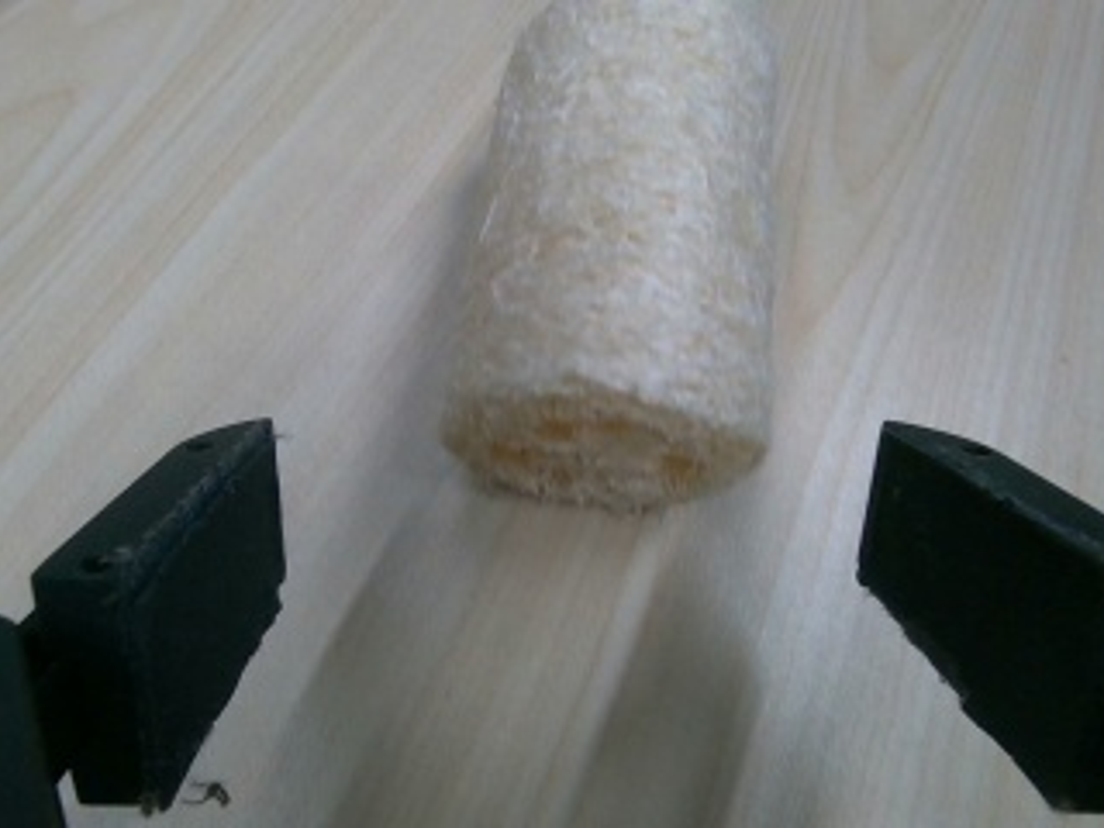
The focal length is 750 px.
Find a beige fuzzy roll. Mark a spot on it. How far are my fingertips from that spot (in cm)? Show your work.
Where the fingertips would meet: pixel (571, 464), depth ≈ 11.4 cm
Beige fuzzy roll: pixel (612, 377), depth ≈ 8.8 cm
Forward = object depth − fingertip depth = 8.8 − 11.4 = -2.6 cm
Right of the fingertips ≈ 0.3 cm
Down from the fingertips ≈ -1.2 cm
Straight-line distance = √(forward² + right² + down²) = √((-2.6)² + 0.3² + (-1.2)²) = 2.9 cm
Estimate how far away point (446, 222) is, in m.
0.156
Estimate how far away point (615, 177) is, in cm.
10.1
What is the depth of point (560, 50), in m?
0.117
